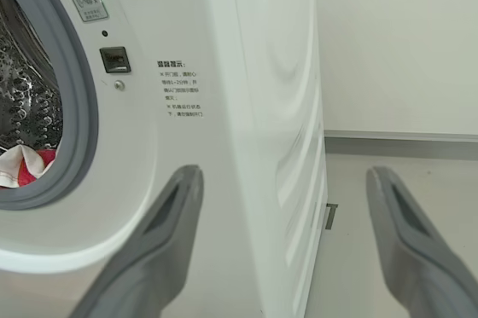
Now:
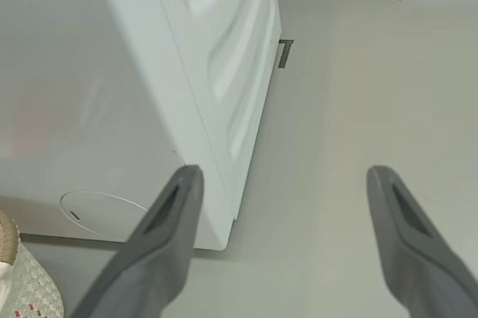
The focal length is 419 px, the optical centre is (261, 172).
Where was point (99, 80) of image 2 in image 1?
[219, 257]
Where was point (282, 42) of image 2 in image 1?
[328, 205]
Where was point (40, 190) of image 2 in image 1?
out of view
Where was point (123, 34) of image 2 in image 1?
[245, 230]
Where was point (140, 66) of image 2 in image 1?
[251, 250]
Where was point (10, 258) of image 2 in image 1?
out of view
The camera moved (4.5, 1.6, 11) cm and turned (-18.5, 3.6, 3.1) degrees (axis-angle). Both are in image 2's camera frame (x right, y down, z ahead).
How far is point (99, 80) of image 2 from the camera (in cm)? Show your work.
In image 1: (219, 257)
Lens distortion: small
Without the rotation = (219, 257) rotated by (18.5, -3.6, -3.1) degrees = (194, 123)
Shift in x = 194 - 99 = 95 px
Pixels from centre = 194 - 261 = -67 px
Depth = (focal length × move right - pixels from centre × move ahead) / shift = (419 × 4.5 - (-67) × 11) / 95 = (1885.5 - (-737)) / 95 = 2622.5 / 95 = 27.6 cm
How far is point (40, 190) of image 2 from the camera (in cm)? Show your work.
In image 1: out of view, so can't triangulate
Depth ≈ 41.4 cm
